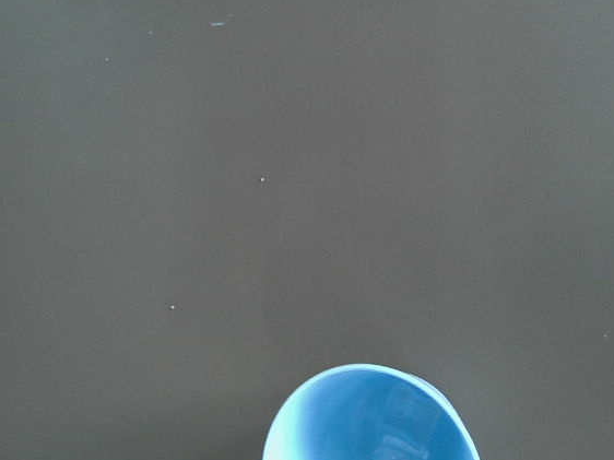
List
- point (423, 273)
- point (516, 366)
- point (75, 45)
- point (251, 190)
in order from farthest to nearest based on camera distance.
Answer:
point (75, 45) > point (251, 190) > point (423, 273) > point (516, 366)

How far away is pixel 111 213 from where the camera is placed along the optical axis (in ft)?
1.071

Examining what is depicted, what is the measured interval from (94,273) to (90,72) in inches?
5.66

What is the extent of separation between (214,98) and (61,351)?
0.618 feet

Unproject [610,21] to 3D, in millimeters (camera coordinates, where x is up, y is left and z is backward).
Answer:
(103, -149, -250)

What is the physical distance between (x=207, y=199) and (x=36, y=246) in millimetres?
133

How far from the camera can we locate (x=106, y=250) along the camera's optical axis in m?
0.323

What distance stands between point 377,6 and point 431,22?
0.110ft

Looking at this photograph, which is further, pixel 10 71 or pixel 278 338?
pixel 10 71

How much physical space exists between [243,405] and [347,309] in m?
0.079

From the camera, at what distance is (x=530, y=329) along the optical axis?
0.238 m

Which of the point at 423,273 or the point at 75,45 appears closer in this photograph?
the point at 423,273

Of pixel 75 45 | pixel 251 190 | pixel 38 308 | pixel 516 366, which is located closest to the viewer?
pixel 516 366

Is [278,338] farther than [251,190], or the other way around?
[251,190]

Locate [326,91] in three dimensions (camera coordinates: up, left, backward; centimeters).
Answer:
(8.0, -1.1, -29.3)

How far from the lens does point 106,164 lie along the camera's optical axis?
335 mm

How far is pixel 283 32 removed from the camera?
309mm

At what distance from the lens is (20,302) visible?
33.9 cm

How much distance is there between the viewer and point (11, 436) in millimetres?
322

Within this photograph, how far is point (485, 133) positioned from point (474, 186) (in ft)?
0.092

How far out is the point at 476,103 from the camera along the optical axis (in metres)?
0.264

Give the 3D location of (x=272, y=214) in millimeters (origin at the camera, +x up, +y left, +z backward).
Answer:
(9, 20, -290)

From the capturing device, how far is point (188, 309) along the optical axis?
297 mm
